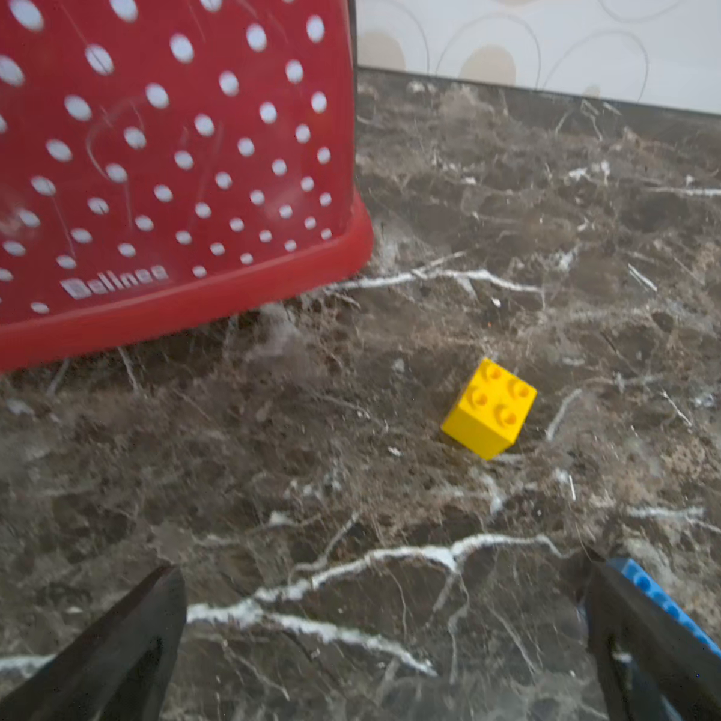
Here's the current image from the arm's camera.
Q: For the yellow brick near (489, 410), is its width over 5 centimetres? Format: JSON
A: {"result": false}
Q: Give me the depth of the toaster near (80, 186). Use cm. Format: JSON
A: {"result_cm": 14.7}
